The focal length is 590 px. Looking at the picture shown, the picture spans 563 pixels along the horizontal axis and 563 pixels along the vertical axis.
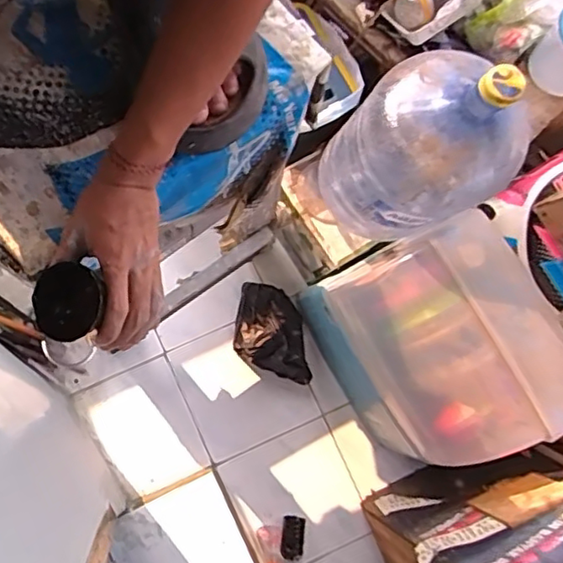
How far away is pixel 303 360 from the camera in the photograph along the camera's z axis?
4.817 ft

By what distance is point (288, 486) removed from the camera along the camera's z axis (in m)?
1.479

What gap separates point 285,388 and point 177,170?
41.28 inches

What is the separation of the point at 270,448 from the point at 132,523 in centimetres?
37.7

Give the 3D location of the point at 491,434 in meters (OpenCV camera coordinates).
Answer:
(0.364, 0.274, 1.154)

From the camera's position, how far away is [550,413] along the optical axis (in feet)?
3.606

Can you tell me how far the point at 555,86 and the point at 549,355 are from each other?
55.6 centimetres

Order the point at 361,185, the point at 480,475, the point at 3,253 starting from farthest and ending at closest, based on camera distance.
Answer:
the point at 480,475, the point at 361,185, the point at 3,253

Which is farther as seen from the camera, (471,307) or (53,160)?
(471,307)

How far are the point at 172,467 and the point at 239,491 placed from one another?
168mm

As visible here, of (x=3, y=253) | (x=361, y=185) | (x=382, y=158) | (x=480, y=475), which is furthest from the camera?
(x=480, y=475)

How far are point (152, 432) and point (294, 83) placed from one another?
43.04 inches

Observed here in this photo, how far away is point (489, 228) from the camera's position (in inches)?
48.62

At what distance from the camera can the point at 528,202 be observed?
131.7cm

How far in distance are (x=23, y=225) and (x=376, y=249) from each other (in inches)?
36.32

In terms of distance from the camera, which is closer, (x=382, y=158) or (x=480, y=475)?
(x=382, y=158)

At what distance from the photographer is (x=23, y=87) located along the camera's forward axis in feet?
1.655

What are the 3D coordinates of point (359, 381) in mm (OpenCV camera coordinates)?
(162, 222, 1374)

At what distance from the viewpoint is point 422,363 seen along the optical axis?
120.9cm

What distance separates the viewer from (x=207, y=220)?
87.3 centimetres

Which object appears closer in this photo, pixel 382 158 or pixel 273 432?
pixel 382 158

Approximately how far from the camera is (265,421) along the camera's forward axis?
1.484 m

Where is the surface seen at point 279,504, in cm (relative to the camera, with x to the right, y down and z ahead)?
(-1.5, 53.7, 146.4)
